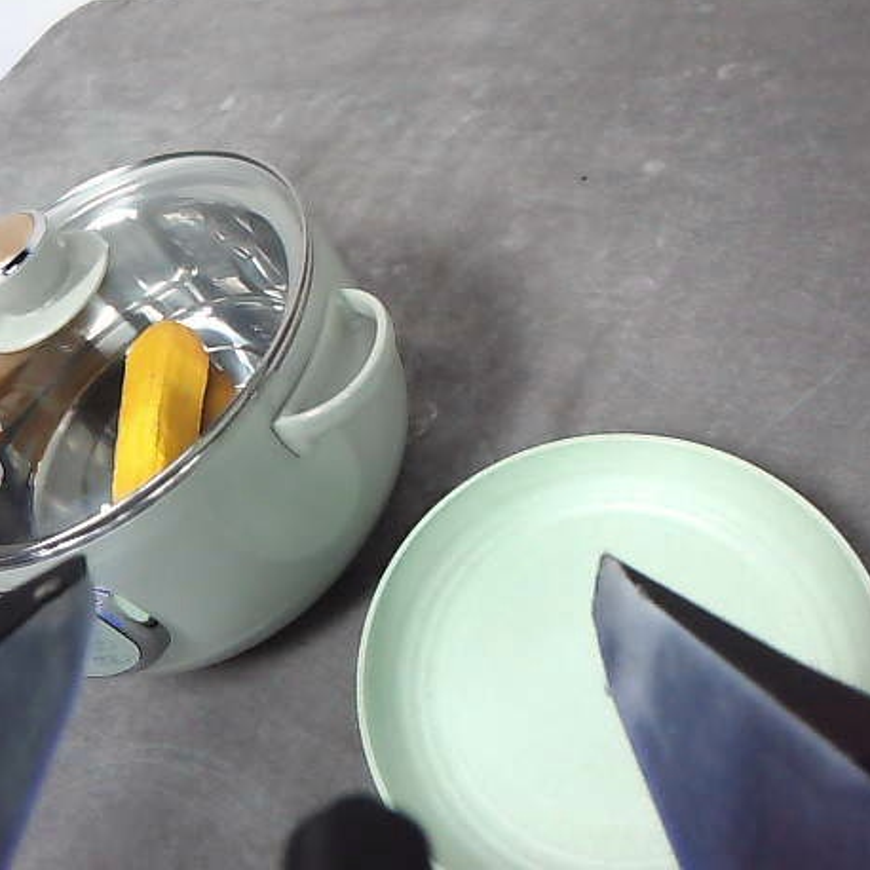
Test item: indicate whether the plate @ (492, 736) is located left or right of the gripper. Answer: right
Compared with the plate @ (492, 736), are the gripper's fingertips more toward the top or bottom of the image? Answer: top
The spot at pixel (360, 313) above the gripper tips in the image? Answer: yes
